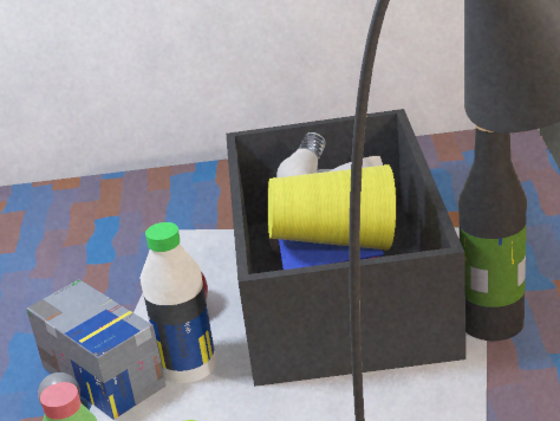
Q1. Which is nearer to us in this shot, pixel column 307, row 114 or the box at pixel column 98, row 347? Answer in a sentence.
A1. Depth-wise, of pixel column 307, row 114 and the box at pixel column 98, row 347, the nearer is the box at pixel column 98, row 347.

Q2. Camera-to-pixel column 410, row 312 range? In cm, please. Answer in a sentence.
A2. The estimated depth of pixel column 410, row 312 from the camera is 97.0 centimeters.

Q3. what's the real distance the bulb at pixel column 304, row 156 to the box at pixel column 98, row 347
In cm, please. Answer in a sentence.
A3. The bulb at pixel column 304, row 156 and the box at pixel column 98, row 347 are 31.2 centimeters apart.

Q4. Let me know the depth of the bulb at pixel column 304, row 156. In cm, please. Answer in a sentence.
A4. The camera sees the bulb at pixel column 304, row 156 at a depth of 112.5 centimeters.

Q5. Could you estimate how far the bottle at pixel column 493, row 240 is from the camera? In cm, please. Answer in a sentence.
A5. Along the camera's viewing axis, the bottle at pixel column 493, row 240 is 96.4 centimeters out.

Q6. depth of pixel column 490, row 5
In cm, please. Answer in a sentence.
A6. Measured from the camera, pixel column 490, row 5 is 66.8 centimeters away.

Q7. Determine whether pixel column 528, row 43 is positioned farther from the camera than pixel column 130, row 298. Return a boolean.
A7. False

